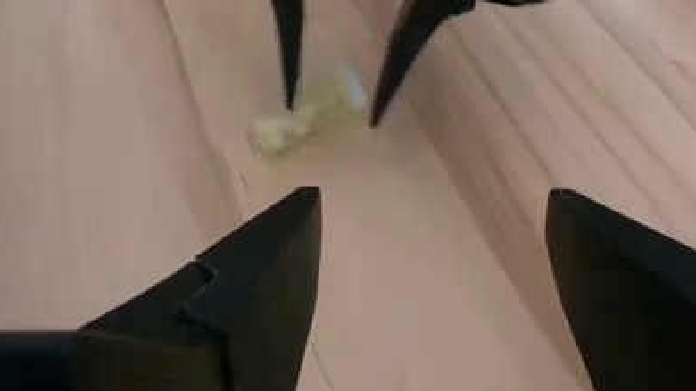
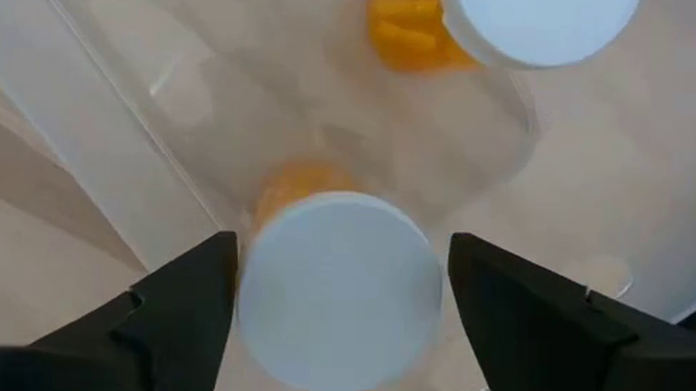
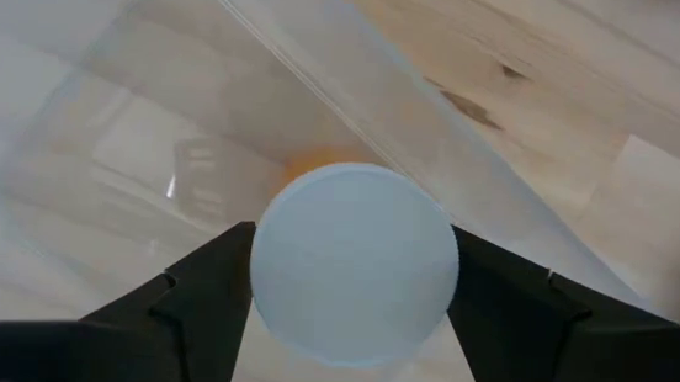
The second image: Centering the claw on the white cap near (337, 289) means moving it 0.4 centimeters left and 0.2 centimeters down.
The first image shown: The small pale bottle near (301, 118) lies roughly 22.9 centimeters from the fingertips.
